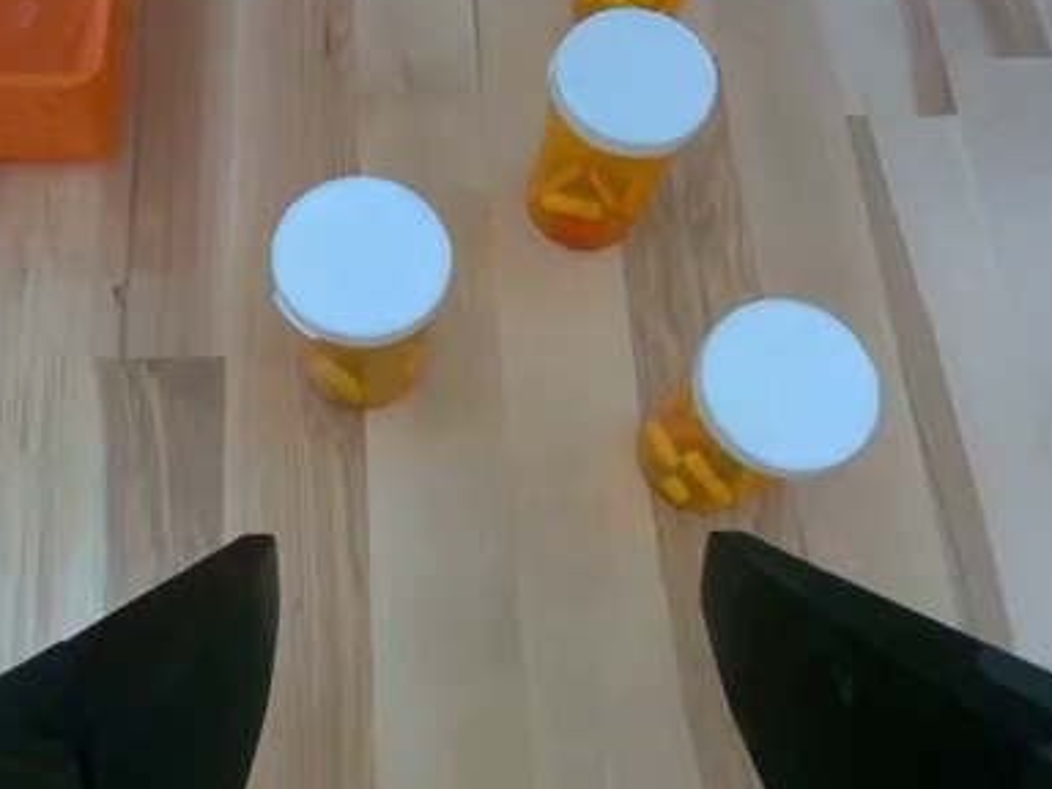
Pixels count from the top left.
[request] To drag a cursor across this photo from the stray bottle near (628, 69) to the round white cap near (787, 387), which way would you move the mouse, right or left?
[reply] right
[request] The arm sets a ruler down so it separates the stray bottle near (628, 69) from the round white cap near (787, 387). Which side of the ruler is the stray bottle near (628, 69) on in the image, right or left?
[reply] left
